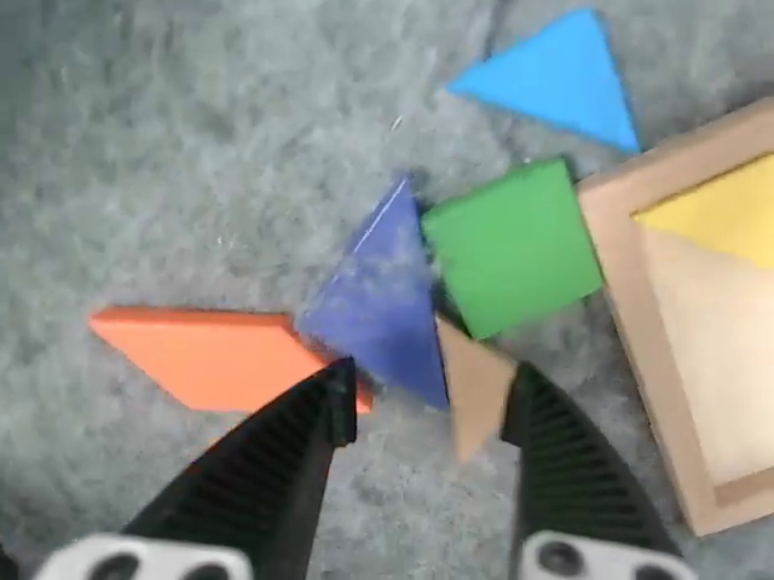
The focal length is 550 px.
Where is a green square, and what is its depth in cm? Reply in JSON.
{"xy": [512, 244], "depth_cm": 12.9}
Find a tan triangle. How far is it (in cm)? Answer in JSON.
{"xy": [479, 373], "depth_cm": 14.9}
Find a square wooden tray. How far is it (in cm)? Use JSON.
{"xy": [716, 504], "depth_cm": 16.8}
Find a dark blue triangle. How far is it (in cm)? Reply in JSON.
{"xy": [371, 313], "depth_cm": 13.7}
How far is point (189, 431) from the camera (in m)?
0.16
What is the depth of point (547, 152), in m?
0.13
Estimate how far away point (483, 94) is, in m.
0.12
